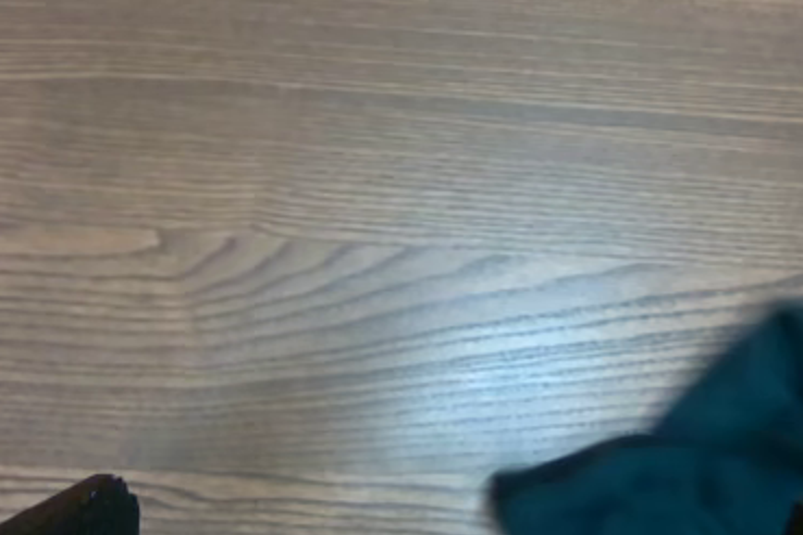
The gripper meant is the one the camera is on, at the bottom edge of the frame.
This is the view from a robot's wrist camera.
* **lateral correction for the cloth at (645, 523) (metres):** right by 0.091
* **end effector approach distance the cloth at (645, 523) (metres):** 0.193
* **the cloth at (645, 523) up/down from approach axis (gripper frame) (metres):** down by 0.201
